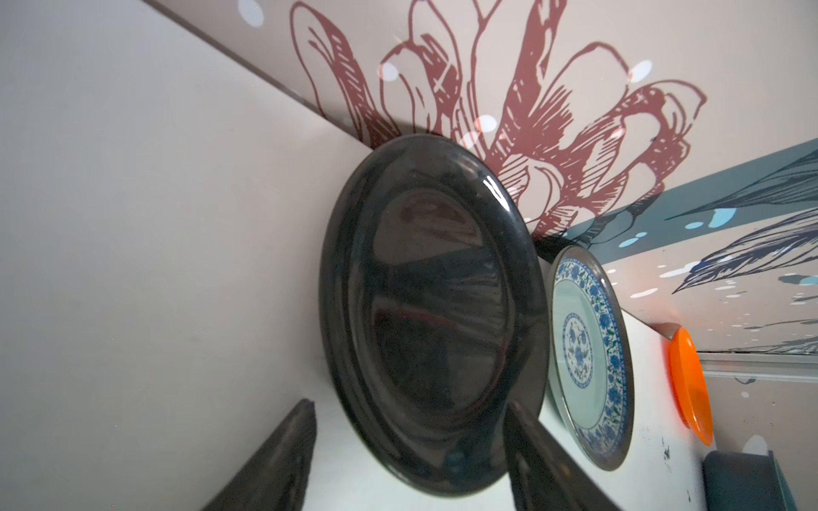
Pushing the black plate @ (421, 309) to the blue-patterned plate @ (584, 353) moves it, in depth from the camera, farther
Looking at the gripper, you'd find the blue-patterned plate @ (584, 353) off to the right in this shot.
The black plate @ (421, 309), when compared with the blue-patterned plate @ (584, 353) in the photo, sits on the left.
